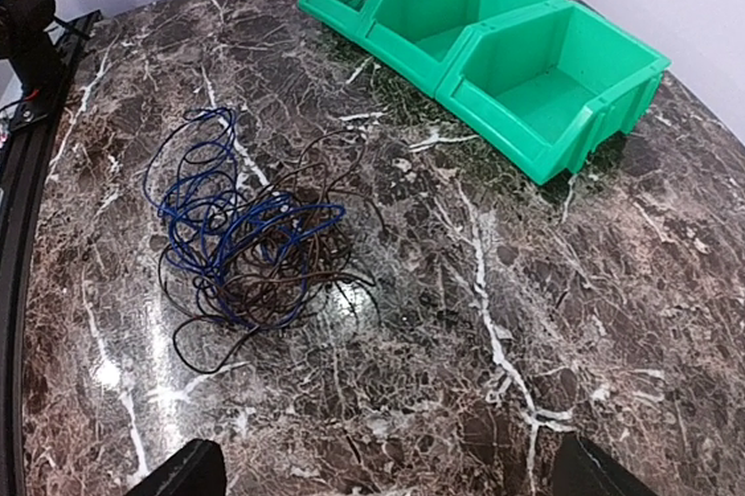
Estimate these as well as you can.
Report the depth value at the green three-compartment bin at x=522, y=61. Report lengths in centimetres.

38.8

Could you work out how far sideways the hand needs to shift to line up with the green three-compartment bin? Report lengths in centimetres.

right 12.4

How far vertically does the green three-compartment bin sit from the gripper's forward line, in the gripper's own frame? Report lengths in centimetres.

up 6.8

